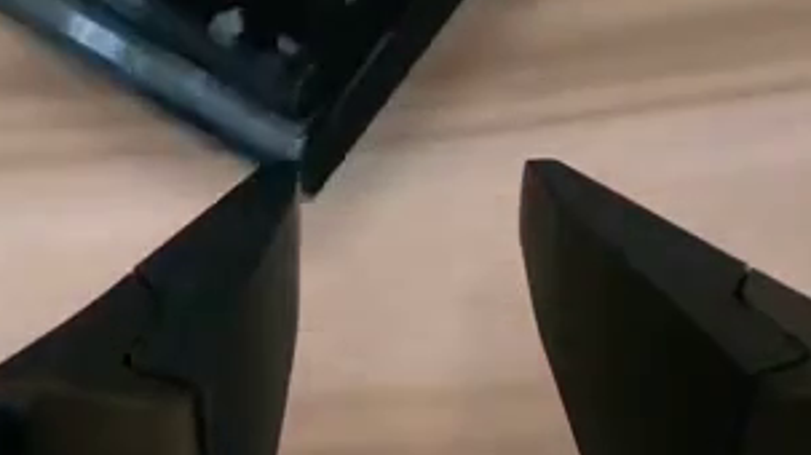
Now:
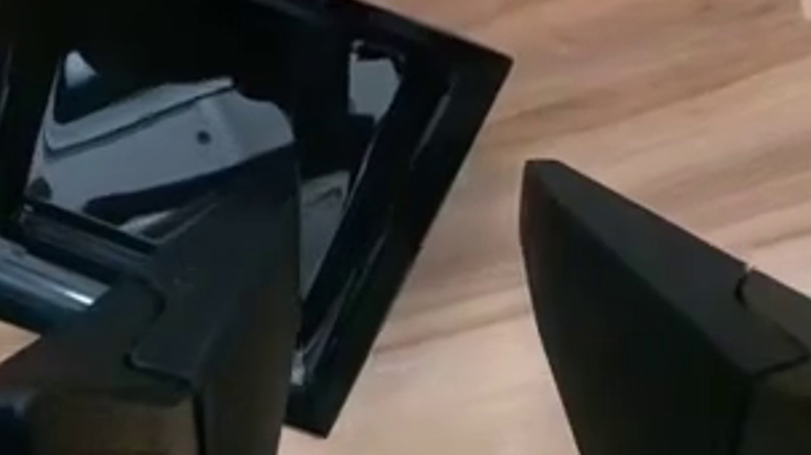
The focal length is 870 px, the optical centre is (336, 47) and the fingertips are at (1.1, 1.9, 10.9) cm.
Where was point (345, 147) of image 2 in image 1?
out of view
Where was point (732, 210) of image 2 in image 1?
[726, 55]
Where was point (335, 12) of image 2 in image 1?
out of view
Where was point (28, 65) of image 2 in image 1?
out of view
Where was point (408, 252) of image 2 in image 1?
[416, 47]
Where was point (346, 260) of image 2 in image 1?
[355, 42]
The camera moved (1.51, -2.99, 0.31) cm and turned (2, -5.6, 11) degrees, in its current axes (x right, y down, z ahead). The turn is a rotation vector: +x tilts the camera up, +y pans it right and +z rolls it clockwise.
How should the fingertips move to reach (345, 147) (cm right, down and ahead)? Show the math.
In image 1: out of view, so can't triangulate
Depth by eye ~ 12.0 cm
Right of the camera = (x - centre x) * depth / focal length = (345 - 336) * 12.0 / 870 = 0.1 cm
Down from the camera = (y - centre y) * depth / focal length = (147 - 47) * 12.0 / 870 = 1.4 cm
From the fingertips = (right, down, depth) - fingertips = (0.1, 1.4, 12.0) - (1.1, 1.9, 10.9) = (-1.0, -0.5, 1.1) cm
Is that point where the fingertips would close? maybe
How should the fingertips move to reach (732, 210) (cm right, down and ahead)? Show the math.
In image 1: (726, 55)
Lens distortion: small
Without the rotation = (726, 55) rotated by (-2, 5.6, -11) degrees = (829, 0)
Shift in y = 0 - 210 = -210 px
Pixels from centre = 0 - 47 = -47 px
Depth = (focal length * move down - pixels from centre * move ahead) / shift = (870 * (-2.99) - (-47) * 0.31) / (-210) = (-2601.3 - (-14.57)) / (-210) = -2586.73 / (-210) = 12.3 cm
Right of the camera = (x - centre x) * depth / focal length = (732 - 336) * 12.3 / 870 = 5.6 cm
Down from the camera = (y - centre y) * depth / focal length = (210 - 47) * 12.3 / 870 = 2.3 cm
From the fingertips = (right, down, depth) - fingertips = (5.6, 2.3, 12.3) - (1.1, 1.9, 10.9) = (4.5, 0.4, 1.4) cm
Is that point where the fingertips would close? maybe
